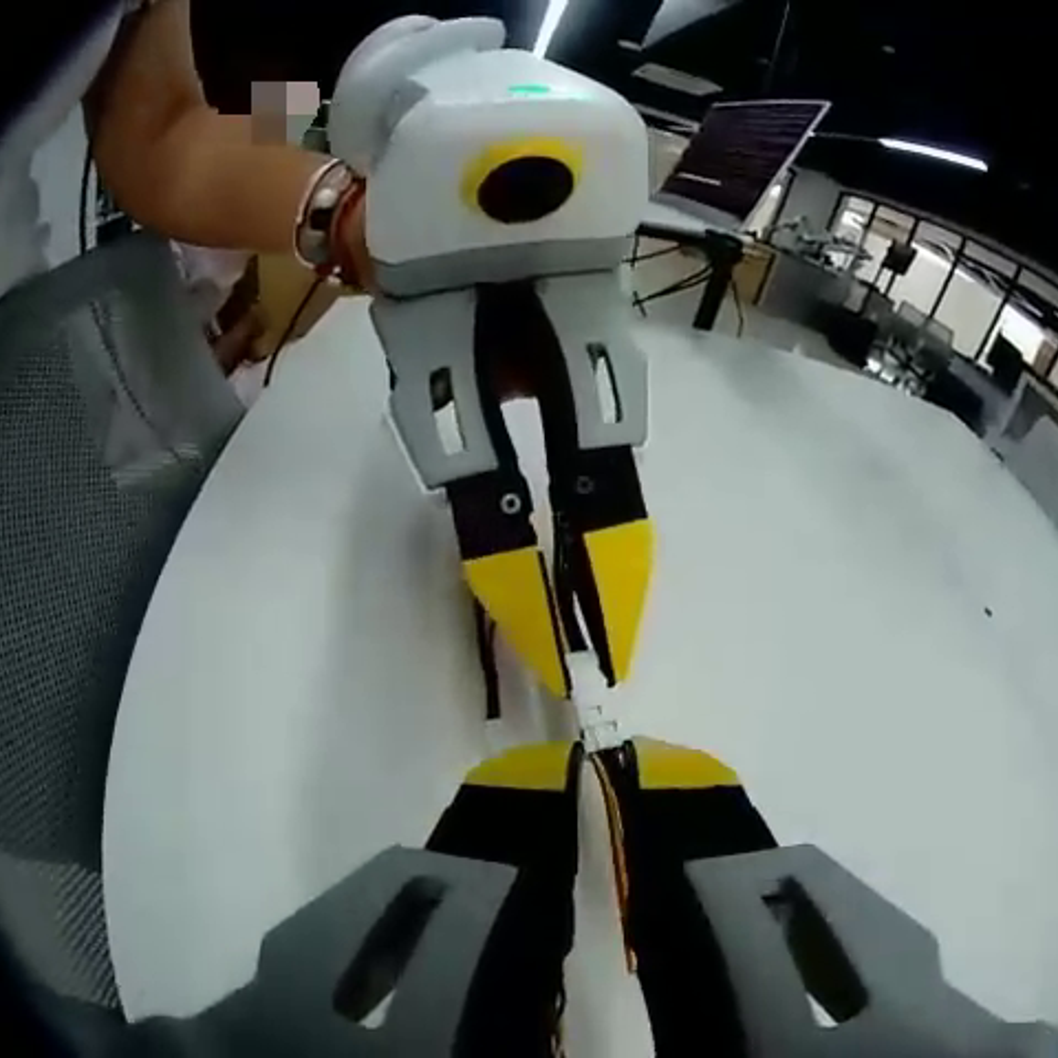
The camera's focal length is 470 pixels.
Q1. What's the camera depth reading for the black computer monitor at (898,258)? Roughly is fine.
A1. It's about 3260 mm away.

